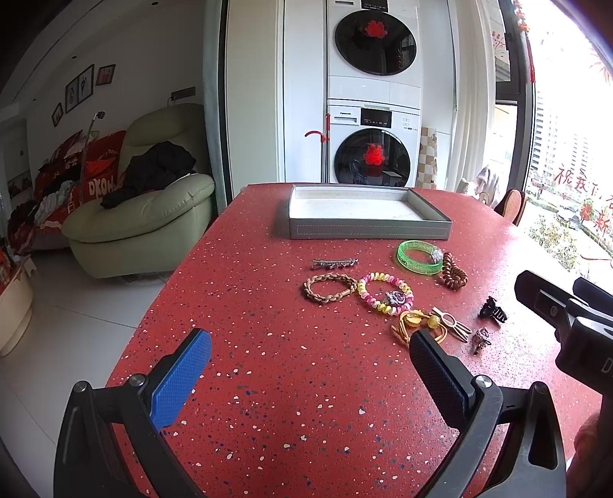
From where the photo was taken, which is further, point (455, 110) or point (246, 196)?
point (455, 110)

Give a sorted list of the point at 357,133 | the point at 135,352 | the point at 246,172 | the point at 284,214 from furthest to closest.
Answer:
the point at 357,133 > the point at 246,172 > the point at 284,214 > the point at 135,352

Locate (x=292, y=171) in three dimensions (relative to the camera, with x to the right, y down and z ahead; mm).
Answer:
(-104, -584, 1437)

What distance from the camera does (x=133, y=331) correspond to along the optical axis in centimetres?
84.7

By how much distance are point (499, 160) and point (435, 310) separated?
1.491 metres

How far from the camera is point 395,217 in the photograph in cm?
45.4

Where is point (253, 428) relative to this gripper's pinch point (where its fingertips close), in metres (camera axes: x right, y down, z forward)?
(-0.041, 0.088, 0.009)

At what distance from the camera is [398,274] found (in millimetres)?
297

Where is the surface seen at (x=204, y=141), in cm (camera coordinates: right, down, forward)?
(-68.0, -78.7, 128.5)

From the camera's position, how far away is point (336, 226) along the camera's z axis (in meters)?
0.365

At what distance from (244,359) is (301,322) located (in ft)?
0.225

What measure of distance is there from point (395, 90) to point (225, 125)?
1.004 m

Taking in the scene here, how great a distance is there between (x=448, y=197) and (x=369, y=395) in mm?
674

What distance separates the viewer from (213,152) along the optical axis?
1.089 metres

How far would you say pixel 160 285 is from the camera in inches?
43.20

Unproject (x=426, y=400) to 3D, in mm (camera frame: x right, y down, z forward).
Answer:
(95, 112, 151)

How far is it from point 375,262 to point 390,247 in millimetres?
57

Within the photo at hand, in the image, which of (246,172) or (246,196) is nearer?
(246,196)

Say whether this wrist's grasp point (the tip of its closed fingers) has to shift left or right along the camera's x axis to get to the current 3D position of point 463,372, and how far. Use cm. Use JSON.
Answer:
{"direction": "right", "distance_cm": 5.8}

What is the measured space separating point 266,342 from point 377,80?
1.497 metres

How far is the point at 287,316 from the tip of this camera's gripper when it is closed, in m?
0.113

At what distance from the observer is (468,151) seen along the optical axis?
105.5 cm

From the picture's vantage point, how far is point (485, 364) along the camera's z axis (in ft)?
0.555

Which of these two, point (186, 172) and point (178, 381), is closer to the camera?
point (178, 381)

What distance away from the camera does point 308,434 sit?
13.7cm

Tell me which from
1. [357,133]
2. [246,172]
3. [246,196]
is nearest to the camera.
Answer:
[246,196]

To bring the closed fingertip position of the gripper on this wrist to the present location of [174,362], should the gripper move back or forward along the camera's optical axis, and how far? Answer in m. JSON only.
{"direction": "back", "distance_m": 0.055}
